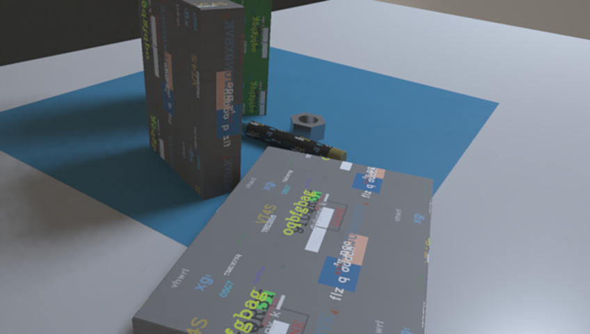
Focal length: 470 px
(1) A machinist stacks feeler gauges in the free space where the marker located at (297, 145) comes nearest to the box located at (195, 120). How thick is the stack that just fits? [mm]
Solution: 47
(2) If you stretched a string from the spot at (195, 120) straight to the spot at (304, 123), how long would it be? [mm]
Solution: 147
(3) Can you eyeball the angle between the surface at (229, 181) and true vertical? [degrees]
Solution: 0
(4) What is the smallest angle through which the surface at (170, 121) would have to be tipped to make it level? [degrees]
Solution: 90
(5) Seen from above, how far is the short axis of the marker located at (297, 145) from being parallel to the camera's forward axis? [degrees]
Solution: 31
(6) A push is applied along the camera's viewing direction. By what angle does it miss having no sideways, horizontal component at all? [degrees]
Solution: 61
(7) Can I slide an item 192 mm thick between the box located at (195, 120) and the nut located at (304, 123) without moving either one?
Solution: no
